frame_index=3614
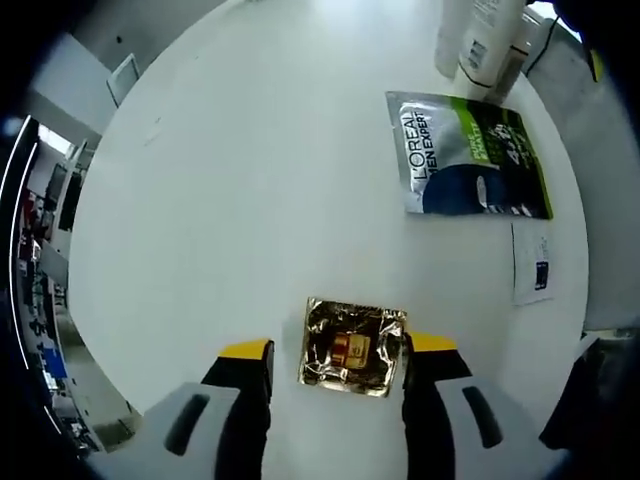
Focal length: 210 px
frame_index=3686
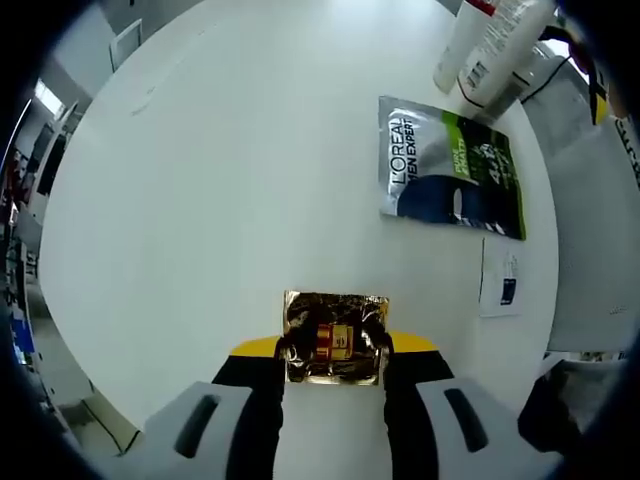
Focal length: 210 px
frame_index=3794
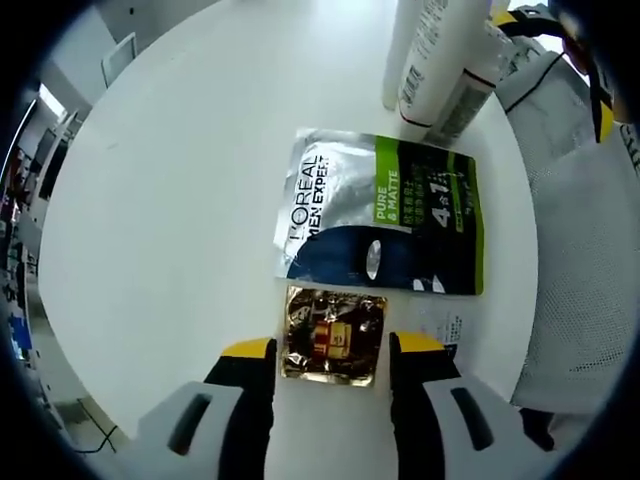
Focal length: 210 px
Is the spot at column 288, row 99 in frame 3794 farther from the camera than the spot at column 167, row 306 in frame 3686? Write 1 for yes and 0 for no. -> 1
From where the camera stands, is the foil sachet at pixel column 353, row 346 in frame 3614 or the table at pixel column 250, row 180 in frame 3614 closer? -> foil sachet
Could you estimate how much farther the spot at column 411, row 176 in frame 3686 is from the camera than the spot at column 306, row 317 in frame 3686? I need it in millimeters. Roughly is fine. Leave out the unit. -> 23
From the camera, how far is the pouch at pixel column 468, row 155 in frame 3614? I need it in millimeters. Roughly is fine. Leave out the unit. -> 126
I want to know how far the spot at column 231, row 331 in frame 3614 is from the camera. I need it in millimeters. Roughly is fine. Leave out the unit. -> 138
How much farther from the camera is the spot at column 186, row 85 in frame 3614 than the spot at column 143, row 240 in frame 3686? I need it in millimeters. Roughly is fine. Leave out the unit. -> 94
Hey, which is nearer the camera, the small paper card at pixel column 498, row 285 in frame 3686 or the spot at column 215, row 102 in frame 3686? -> small paper card at pixel column 498, row 285 in frame 3686
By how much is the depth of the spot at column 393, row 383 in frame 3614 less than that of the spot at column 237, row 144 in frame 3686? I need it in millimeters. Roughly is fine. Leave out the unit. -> 39
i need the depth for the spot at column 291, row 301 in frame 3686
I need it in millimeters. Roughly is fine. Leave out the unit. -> 122
